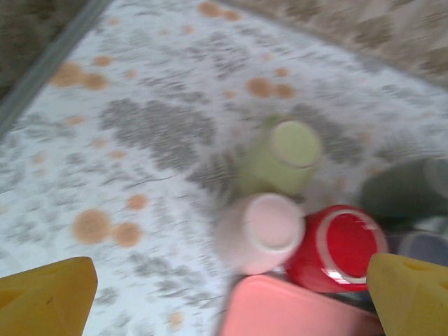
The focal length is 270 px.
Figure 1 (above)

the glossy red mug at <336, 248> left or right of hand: right
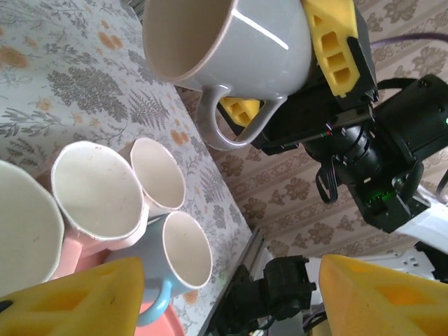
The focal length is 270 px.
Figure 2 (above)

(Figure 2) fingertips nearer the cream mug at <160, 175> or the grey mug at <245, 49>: the grey mug
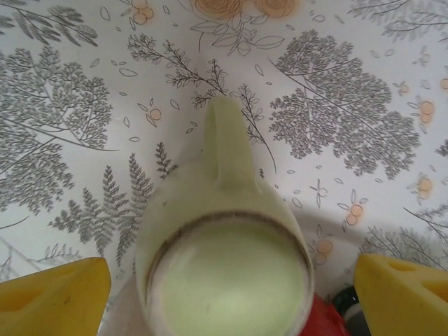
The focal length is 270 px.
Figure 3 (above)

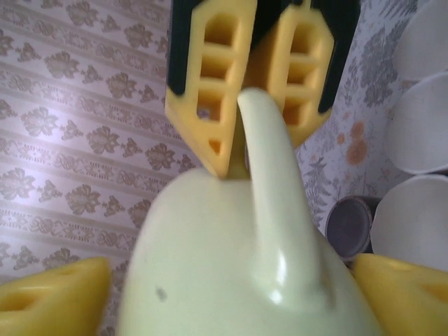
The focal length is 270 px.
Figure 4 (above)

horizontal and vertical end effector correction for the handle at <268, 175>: 0.9 cm right; 4.1 cm up
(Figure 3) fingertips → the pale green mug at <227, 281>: 0.5 cm
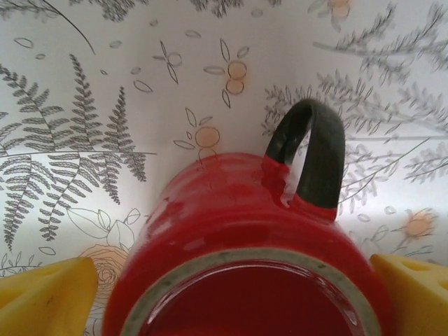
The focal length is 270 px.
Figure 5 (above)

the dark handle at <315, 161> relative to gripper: 2.3 cm right; 4.0 cm up; 0.1 cm forward
